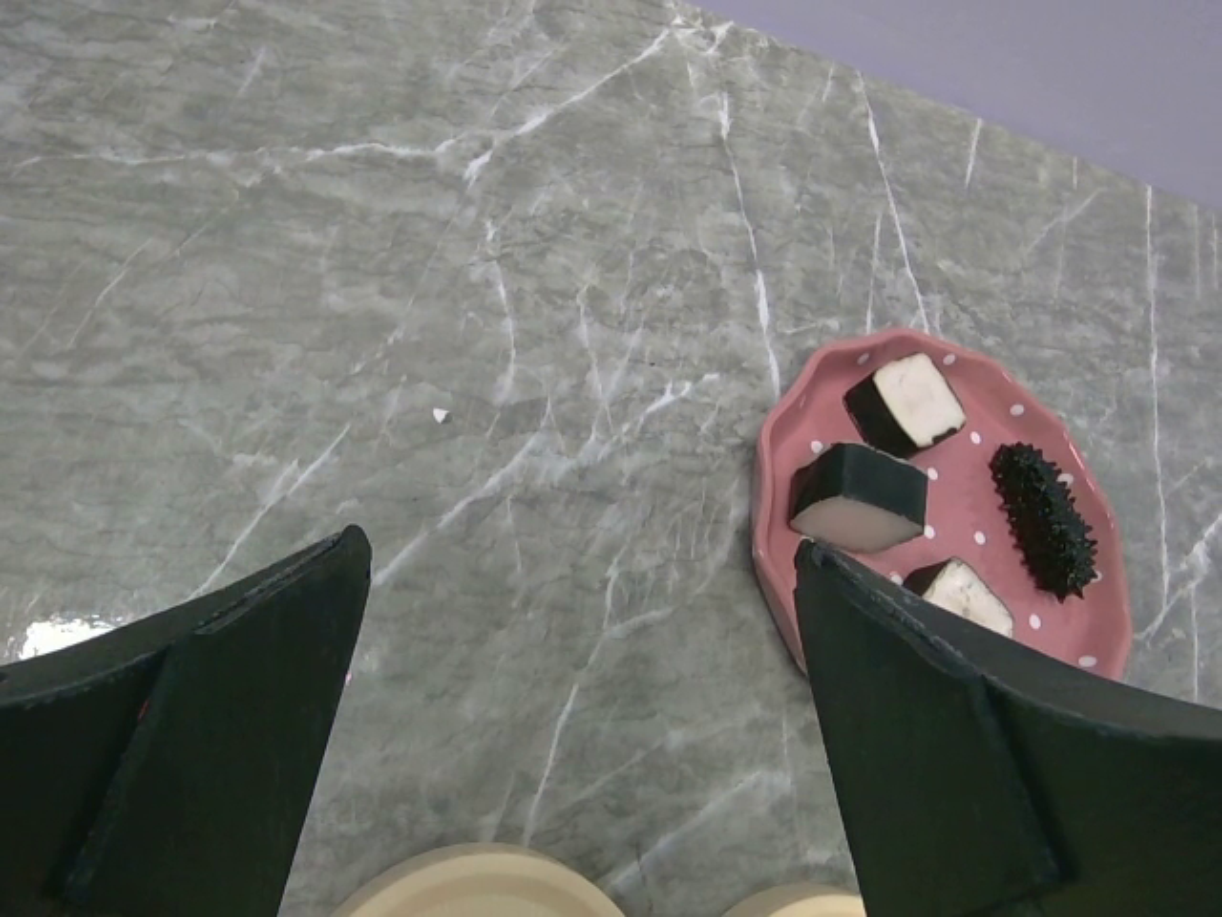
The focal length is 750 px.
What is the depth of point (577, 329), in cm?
31.4
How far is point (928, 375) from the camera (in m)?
0.330
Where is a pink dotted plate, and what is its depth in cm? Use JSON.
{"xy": [1083, 631], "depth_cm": 33.7}
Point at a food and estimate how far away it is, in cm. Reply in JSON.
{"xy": [860, 497], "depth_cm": 27.2}
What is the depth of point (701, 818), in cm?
26.3
